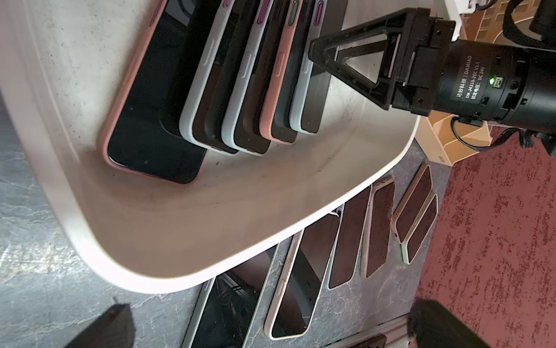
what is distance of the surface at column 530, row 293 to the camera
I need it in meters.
0.665 m
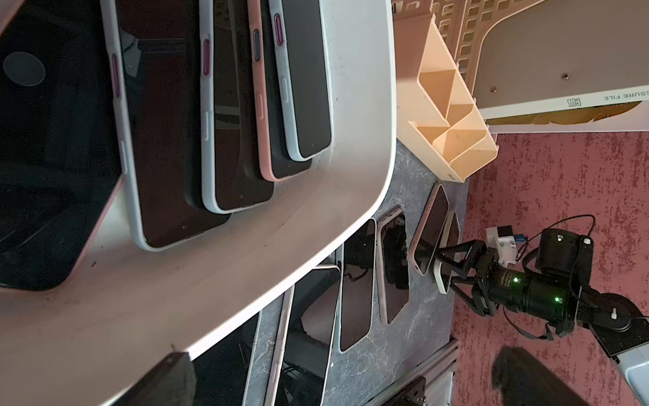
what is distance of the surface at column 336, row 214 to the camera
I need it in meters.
0.277 m
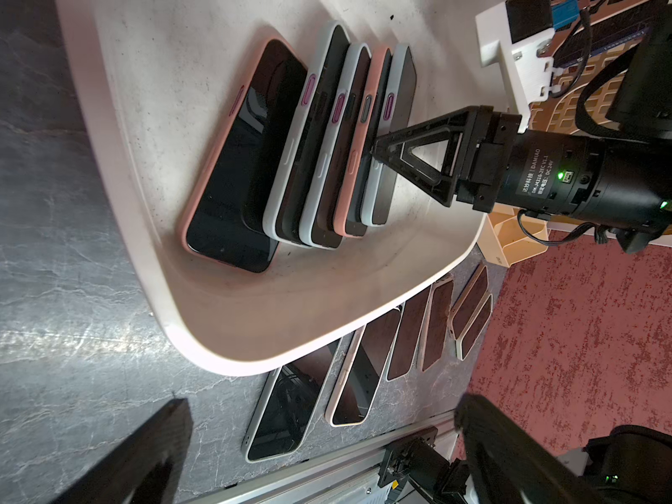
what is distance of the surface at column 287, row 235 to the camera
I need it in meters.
0.210 m
